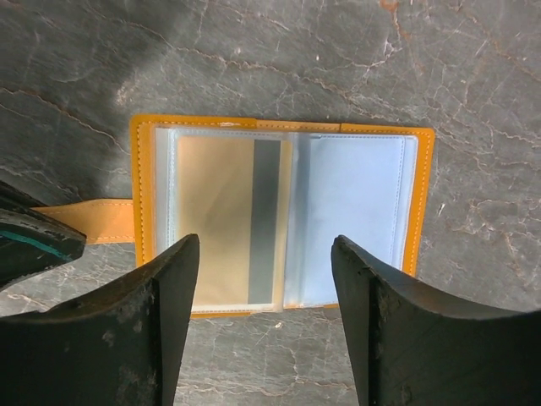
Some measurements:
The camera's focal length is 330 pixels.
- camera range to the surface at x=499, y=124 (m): 0.20
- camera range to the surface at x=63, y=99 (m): 0.15
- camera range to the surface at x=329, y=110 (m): 0.17
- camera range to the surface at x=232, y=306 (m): 0.18
